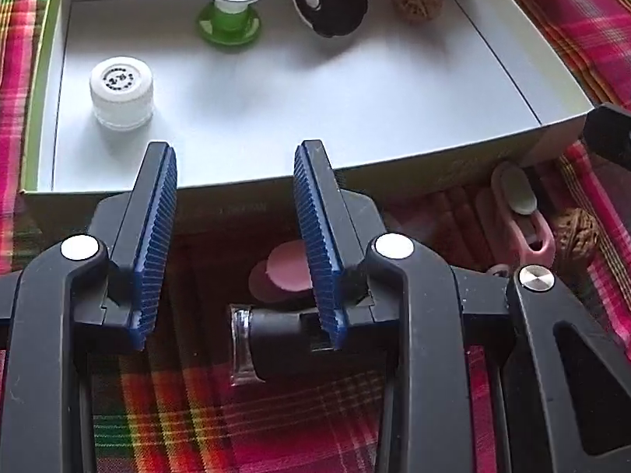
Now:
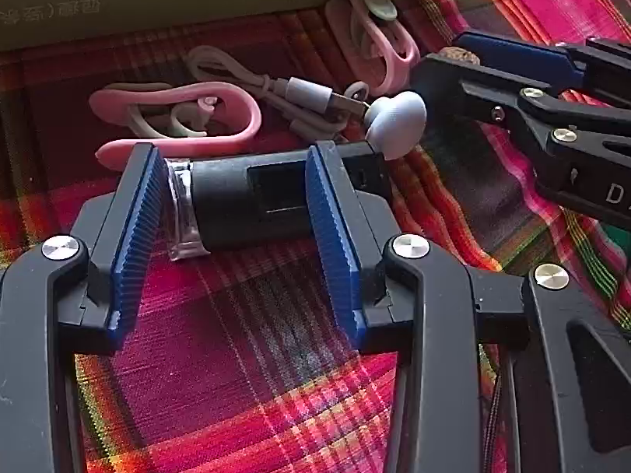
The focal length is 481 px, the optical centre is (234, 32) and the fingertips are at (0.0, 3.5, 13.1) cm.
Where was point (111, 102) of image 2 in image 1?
[269, 283]
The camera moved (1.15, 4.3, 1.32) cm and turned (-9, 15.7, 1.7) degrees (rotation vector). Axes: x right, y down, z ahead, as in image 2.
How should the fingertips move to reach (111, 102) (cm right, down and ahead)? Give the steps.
In image 1: (269, 283)
Lens distortion: too large to triangulate
Depth by eye ≈ 13.6 cm
Right of the camera = (x − centre x) × depth ÷ focal length = (111 − 234) × 13.6 ÷ 481 = -3.5 cm
Down from the camera = (y − centre y) × depth ÷ focal length = (102 − 32) × 13.6 ÷ 481 = 2.0 cm
Offset = (right, down, depth) − fingertips = (-3.5, 2.0, 13.6) − (0.0, 3.5, 13.1) = (-3.5, -1.5, 0.5) cm
Between the fingers? maybe
